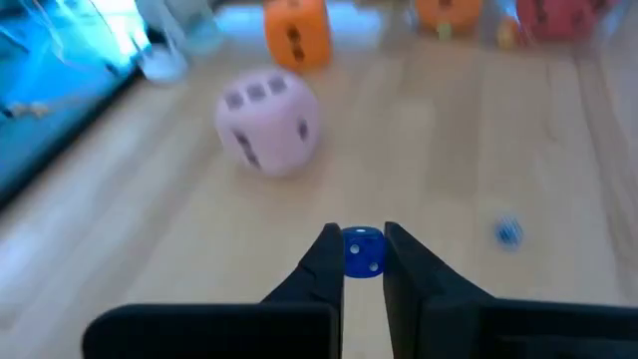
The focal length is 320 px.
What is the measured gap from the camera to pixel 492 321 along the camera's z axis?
37 mm

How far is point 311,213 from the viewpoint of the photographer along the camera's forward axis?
30.4 cm

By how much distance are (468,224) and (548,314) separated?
25.7 centimetres

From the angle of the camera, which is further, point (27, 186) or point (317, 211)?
point (27, 186)

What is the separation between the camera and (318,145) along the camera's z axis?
14.37 inches

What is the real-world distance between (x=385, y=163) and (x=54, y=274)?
0.339 m

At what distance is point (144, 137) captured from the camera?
1.405ft

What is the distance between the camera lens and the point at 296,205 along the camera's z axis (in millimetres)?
313

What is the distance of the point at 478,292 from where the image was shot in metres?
0.063

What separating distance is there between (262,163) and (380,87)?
19.4cm

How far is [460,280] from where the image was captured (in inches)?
2.68

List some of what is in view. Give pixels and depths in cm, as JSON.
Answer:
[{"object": "small blue die", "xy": [362, 251], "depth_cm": 9.6}, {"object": "pale pink die", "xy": [267, 122], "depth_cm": 28.6}]

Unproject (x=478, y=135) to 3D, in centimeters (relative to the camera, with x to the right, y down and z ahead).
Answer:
(16.3, -5.0, 33.4)

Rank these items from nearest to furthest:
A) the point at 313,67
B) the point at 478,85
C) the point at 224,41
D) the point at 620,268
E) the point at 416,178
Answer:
the point at 620,268 < the point at 416,178 < the point at 478,85 < the point at 313,67 < the point at 224,41

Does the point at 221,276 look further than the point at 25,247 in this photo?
No

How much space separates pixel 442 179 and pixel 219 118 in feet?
0.707

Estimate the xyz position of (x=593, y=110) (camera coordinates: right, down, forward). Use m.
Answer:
(0.282, -0.075, 0.332)

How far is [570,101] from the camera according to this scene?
34.5 centimetres
